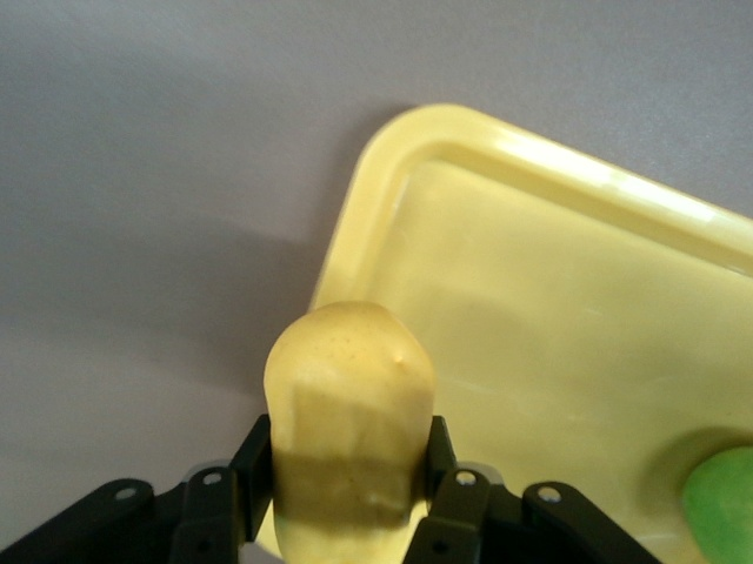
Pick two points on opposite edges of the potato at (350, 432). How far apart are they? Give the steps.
Physical size: about 4.7 cm
Opposite edges: (271, 432), (430, 432)
Apparent size = 430 - 271 = 159 px
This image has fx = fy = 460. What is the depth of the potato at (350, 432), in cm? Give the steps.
Depth = focal length * physical size / apparent size = 460 * 4.7 / 159 = 13.6 cm
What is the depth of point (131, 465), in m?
0.271
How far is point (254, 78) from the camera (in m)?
0.197
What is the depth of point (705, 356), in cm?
23.2
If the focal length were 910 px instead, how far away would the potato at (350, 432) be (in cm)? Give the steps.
Depth = focal length * physical size / apparent size = 910 * 4.7 / 159 = 26.9 cm
